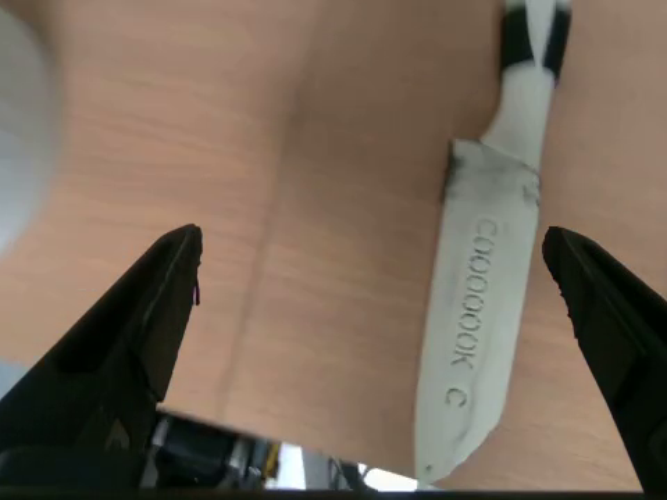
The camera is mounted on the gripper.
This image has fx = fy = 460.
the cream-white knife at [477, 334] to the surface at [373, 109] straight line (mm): 132
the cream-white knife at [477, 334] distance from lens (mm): 226
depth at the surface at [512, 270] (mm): 227
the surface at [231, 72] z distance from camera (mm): 257
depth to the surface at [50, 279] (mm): 253
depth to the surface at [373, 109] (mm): 249
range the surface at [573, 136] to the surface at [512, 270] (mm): 83
